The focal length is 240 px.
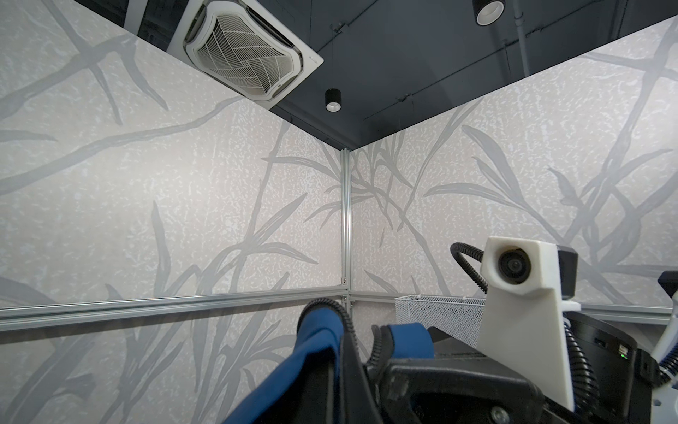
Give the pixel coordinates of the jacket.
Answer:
(320,327)

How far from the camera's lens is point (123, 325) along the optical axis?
0.462 metres

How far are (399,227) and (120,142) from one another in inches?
30.95

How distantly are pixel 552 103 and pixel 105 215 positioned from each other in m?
1.058

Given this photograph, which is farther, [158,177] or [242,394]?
[242,394]

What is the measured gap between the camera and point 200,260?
0.583 m

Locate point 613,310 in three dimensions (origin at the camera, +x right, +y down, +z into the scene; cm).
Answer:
(55.7, 18.8, 47.9)

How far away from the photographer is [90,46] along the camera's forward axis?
48.0cm

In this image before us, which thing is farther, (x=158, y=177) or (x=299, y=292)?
(x=299, y=292)

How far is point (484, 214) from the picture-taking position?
684 millimetres

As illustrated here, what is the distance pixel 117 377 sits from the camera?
445 millimetres

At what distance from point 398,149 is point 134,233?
816mm

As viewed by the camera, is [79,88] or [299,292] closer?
[79,88]

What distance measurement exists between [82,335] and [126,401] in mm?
144

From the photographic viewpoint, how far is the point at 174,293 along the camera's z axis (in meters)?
0.532

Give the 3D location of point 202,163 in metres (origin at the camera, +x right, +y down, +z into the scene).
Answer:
(-0.351, -0.115, 0.617)

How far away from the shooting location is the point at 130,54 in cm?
53.0

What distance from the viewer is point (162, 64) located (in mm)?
575
